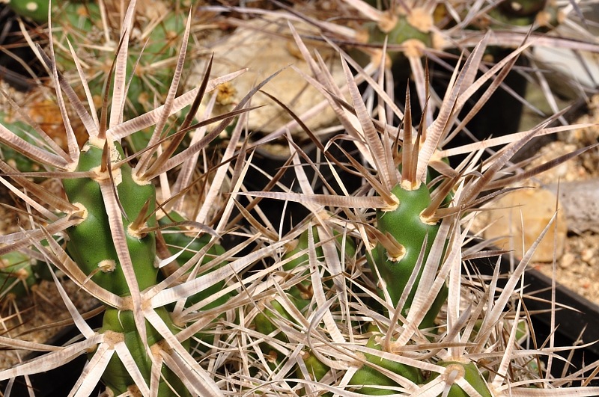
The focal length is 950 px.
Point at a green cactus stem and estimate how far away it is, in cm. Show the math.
Pixel: (97, 223)
Edges: (96, 143), (124, 294)
Apparent size = √((124 - 96)² + (294 - 143)²) = 154 px
True size ≈ 3.7 cm
Distance from the camera = focal length × true size / apparent size = 950 × 3.7 / 154 = 22.8 cm
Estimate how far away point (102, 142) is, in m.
0.227
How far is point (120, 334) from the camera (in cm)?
23.0
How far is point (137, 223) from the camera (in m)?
0.227
